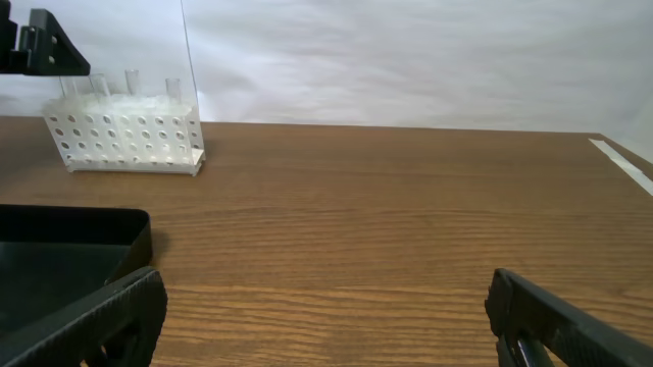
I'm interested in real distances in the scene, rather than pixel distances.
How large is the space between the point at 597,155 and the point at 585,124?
99 millimetres

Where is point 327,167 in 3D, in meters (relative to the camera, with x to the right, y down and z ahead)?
(0.000, -0.029, 0.494)

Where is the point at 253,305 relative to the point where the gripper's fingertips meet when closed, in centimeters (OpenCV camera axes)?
(-6.4, 7.4, 19.1)

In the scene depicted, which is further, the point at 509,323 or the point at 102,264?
the point at 102,264

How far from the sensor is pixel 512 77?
23.01 inches

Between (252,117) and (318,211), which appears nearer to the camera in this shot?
(318,211)

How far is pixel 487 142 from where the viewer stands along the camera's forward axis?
0.596 metres

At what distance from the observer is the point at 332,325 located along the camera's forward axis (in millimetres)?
275

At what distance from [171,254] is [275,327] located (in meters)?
0.139

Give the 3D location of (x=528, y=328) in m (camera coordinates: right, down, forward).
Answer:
(0.046, 0.032, 0.075)

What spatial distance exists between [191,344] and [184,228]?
14.4 centimetres

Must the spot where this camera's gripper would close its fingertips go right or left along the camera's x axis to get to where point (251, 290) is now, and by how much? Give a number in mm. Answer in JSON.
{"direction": "left", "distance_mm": 69}

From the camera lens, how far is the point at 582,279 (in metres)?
0.331

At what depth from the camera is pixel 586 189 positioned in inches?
18.83

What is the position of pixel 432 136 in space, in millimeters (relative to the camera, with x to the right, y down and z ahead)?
(191, -93, 606)

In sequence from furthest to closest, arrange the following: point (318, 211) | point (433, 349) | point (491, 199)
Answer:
point (491, 199), point (318, 211), point (433, 349)

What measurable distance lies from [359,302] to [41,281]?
283mm

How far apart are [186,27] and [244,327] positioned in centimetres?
47.6

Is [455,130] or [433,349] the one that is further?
[455,130]

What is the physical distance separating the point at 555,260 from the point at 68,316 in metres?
0.414

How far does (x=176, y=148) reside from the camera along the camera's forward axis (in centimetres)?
43.8

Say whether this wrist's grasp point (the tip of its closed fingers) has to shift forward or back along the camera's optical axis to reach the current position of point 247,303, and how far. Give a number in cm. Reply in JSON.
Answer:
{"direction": "forward", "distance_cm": 19.2}

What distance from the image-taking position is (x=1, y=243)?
12.81 inches

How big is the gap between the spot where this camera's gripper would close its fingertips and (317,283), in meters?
0.223

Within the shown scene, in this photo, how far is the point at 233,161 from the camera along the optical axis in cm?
49.6

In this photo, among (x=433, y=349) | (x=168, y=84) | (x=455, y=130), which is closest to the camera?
(x=433, y=349)

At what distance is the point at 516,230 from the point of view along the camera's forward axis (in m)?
0.391
